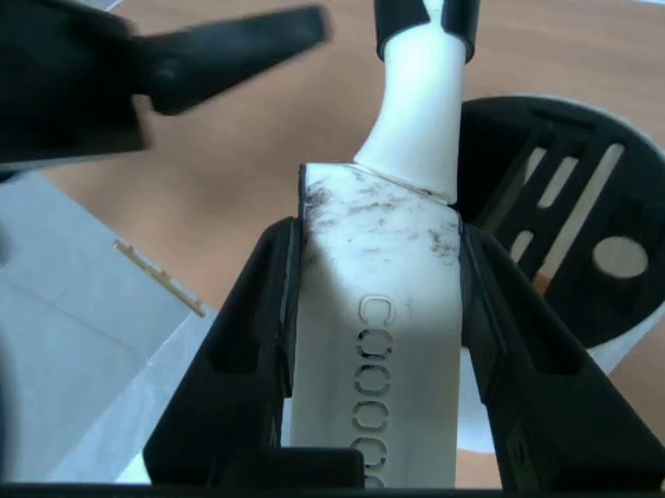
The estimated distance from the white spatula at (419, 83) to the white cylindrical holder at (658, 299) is 127mm.
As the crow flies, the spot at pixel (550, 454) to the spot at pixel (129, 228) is 591mm.
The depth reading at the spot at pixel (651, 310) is 170mm.
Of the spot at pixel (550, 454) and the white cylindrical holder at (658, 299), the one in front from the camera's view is the spot at pixel (550, 454).
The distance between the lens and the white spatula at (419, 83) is 136mm.
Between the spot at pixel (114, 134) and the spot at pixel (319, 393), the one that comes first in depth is the spot at pixel (319, 393).
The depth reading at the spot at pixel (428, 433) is 119mm.
